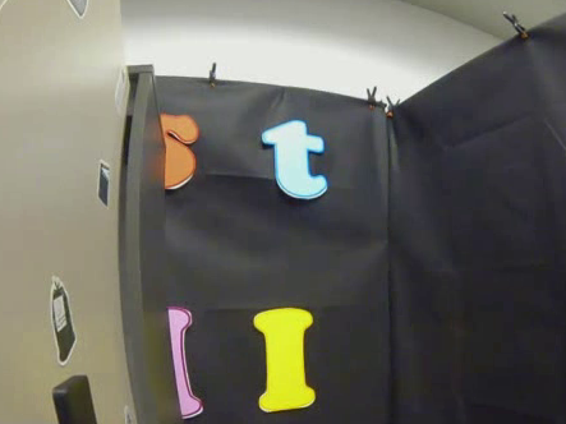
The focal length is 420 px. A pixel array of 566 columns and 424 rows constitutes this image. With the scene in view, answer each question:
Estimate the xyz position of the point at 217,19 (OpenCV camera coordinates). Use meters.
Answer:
(-0.257, -0.823, 1.364)

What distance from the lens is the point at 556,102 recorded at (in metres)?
0.659

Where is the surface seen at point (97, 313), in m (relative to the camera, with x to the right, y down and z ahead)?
(-0.146, 0.082, 0.285)

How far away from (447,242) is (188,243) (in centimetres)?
64.6

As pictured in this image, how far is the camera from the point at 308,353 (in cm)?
100.7

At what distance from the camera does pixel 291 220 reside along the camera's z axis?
110.4 cm

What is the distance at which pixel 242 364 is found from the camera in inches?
37.43

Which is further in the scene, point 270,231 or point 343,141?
point 343,141

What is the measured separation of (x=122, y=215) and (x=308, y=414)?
0.844 meters

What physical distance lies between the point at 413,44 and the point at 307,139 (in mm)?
937

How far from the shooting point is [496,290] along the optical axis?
0.770 meters

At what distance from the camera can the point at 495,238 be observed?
2.624ft

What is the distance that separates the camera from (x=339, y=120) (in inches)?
50.00

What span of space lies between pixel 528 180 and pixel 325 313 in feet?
2.103

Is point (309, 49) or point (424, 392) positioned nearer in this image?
point (424, 392)

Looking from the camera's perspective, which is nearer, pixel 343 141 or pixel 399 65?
pixel 343 141

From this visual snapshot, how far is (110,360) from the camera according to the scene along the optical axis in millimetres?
295

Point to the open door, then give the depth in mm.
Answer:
(10,294), 139 mm
